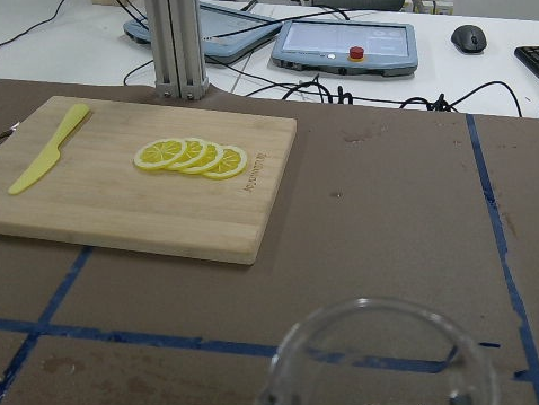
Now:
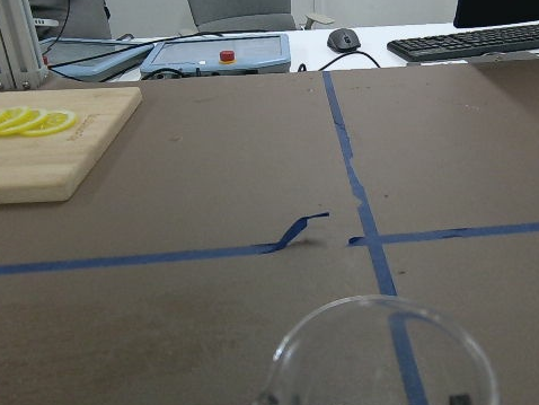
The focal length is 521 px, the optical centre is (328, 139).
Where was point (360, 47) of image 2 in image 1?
[486, 49]
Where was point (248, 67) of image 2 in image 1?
[376, 67]
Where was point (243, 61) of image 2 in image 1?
[371, 59]
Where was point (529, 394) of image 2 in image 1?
out of view
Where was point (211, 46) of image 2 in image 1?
[337, 32]
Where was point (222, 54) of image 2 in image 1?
[352, 51]
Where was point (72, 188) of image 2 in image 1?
[256, 253]
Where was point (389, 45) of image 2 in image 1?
[518, 52]
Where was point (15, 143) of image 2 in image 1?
[199, 187]
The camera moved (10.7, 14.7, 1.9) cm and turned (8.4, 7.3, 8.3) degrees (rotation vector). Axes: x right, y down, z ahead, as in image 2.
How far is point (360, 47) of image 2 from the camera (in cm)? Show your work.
Same point in image 1: (486, 49)
Lens distortion: small
Corrected for the turn = (486, 49) rotated by (-8.4, -7.3, -8.3) degrees = (406, 111)
Parallax in y = 111 - 47 = 64 px
Pixels from centre = 111 - 139 = -28 px
Depth = (focal length * move down - pixels from centre * move ahead) / parallax = (521 * 14.7 - (-28) * 1.9) / 64 = (7658.7 - (-53.2)) / 64 = 7711.9 / 64 = 120.5 cm
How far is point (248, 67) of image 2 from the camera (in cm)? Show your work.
Same point in image 1: (376, 67)
Lens distortion: small
Corrected for the turn = (376, 67) rotated by (-8.4, -7.3, -8.3) degrees = (304, 142)
Parallax in y = 142 - 67 = 75 px
Pixels from centre = 142 - 139 = 3 px
Depth = (focal length * move down - pixels from centre * move ahead) / parallax = (521 * 14.7 - 3 * 1.9) / 75 = (7658.7 - 5.7) / 75 = 7653 / 75 = 102.0 cm
